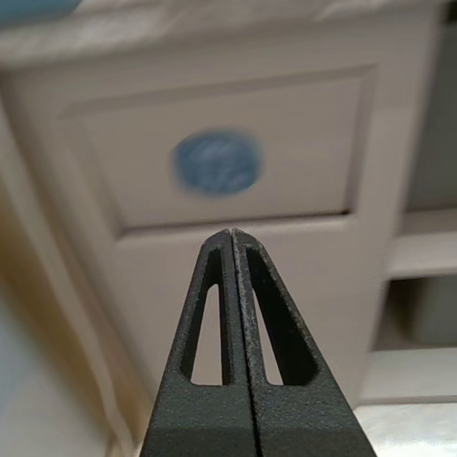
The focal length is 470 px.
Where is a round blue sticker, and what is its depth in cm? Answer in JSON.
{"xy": [217, 155], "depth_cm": 52.2}
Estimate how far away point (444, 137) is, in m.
0.621
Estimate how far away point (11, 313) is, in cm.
58.9
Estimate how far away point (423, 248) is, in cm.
69.2
